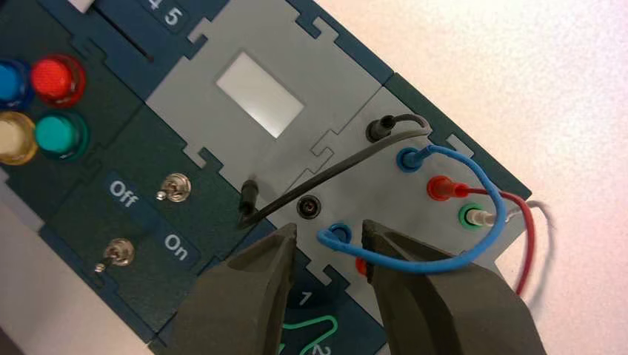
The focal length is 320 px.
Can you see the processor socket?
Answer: No.
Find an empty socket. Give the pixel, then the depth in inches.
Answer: (309,206), 7.0 in
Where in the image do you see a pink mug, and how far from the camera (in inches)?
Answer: Can't see any pink mug.
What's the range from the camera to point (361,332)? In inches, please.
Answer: 6.9 in.
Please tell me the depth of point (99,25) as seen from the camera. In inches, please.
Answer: 7.5 in.
